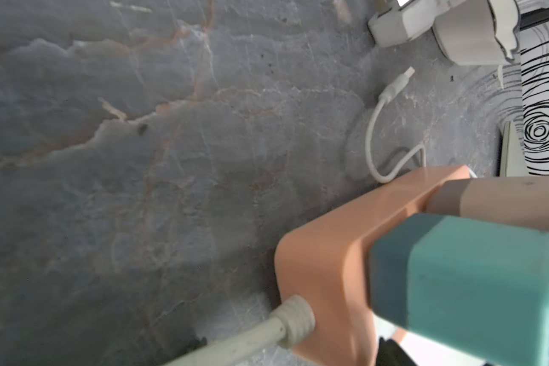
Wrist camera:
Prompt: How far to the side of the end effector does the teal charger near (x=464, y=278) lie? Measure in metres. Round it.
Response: right 0.05 metres

